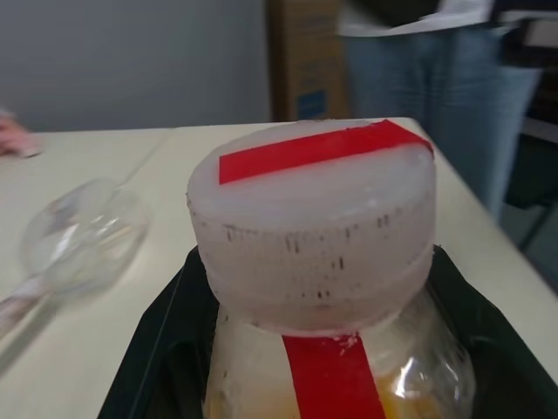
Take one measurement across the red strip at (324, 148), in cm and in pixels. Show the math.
Physical span ≈ 3.8 cm
Endpoints: (219, 163), (420, 136)
Span in the image = √((420 − 219)² + (163 − 136)²) = 203 px
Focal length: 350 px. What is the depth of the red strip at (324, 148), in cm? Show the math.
Depth = focal length × physical span / span in the image = 350 × 3.8 / 203 = 6.6 cm
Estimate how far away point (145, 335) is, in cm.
6.3
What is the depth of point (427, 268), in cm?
6.4
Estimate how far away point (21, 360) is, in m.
0.231
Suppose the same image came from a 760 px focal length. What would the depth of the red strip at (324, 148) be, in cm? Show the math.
Depth = focal length × physical span / span in the image = 760 × 3.8 / 203 = 14.2 cm
